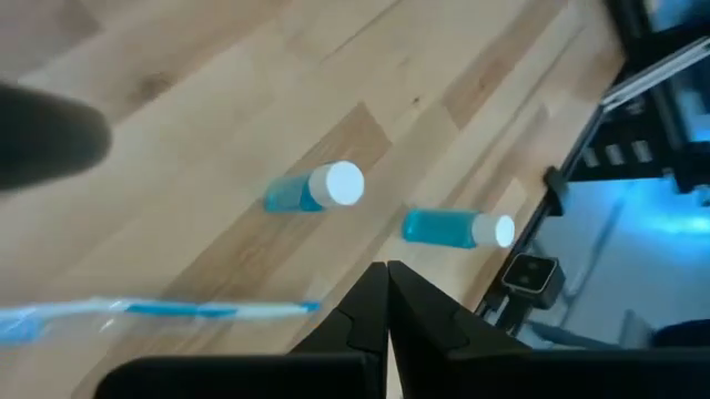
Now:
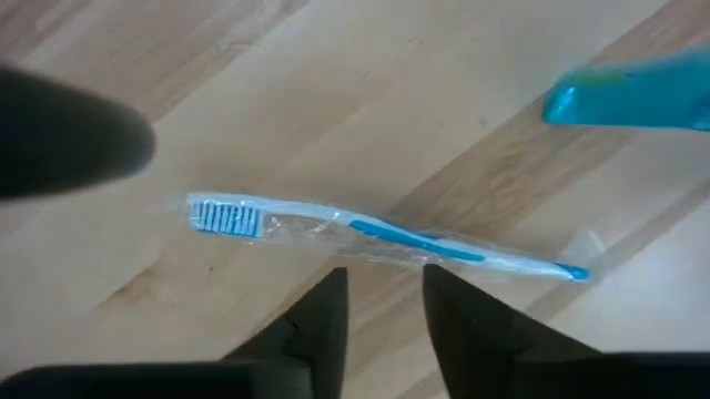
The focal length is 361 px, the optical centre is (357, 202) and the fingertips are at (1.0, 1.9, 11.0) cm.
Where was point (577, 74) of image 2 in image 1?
[279, 181]
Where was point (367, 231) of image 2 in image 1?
[143, 311]
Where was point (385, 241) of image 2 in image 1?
[161, 316]
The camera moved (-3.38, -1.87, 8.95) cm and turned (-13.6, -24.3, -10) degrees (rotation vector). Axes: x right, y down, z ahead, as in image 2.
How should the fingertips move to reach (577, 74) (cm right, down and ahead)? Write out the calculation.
In image 1: (279, 181)
Lens distortion: small
Without the rotation = (279, 181) rotated by (13.6, 24.3, 10) degrees = (448, 91)
Disparity in x = 448 - 577 = -129 px
Pixels from centre = 448 - 357 = 91 px
Depth = (focal length * move right - pixels from centre * move ahead) / disparity = (361 * (-3.38) - 91 * 8.95) / (-129) = (-1220.18 - 814.45) / (-129) = -2034.63 / (-129) = 15.8 cm
Right of the camera ~ 9.8 cm
Down from the camera ~ -5.7 cm
From the fingertips = (right, down, depth) - fingertips = (9.8, -5.7, 15.8) - (1.0, 1.9, 11.0) = (8.8, -7.6, 4.8) cm
Between the fingers? no
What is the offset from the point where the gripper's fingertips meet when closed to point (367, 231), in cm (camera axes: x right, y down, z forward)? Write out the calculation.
In image 1: (143, 311)
Lens distortion: small
Without the rotation = (143, 311) rotated by (13.6, 24.3, 10) degrees = (314, 193)
Disparity in x = 314 - 367 = -53 px
Pixels from centre = 314 - 357 = -43 px
Depth = (focal length * move right - pixels from centre * move ahead) / disparity = (361 * (-3.38) - (-43) * 8.95) / (-53) = (-1220.18 - (-384.85)) / (-53) = -835.33 / (-53) = 15.8 cm
Right of the camera = (x - centre x) * depth / focal length = (367 - 357) * 15.8 / 361 = 0.4 cm
Down from the camera = (y - centre y) * depth / focal length = (231 - 202) * 15.8 / 361 = 1.3 cm
From the fingertips = (right, down, depth) - fingertips = (0.4, 1.3, 15.8) - (1.0, 1.9, 11.0) = (-0.6, -0.6, 4.8) cm
Between the fingers? no
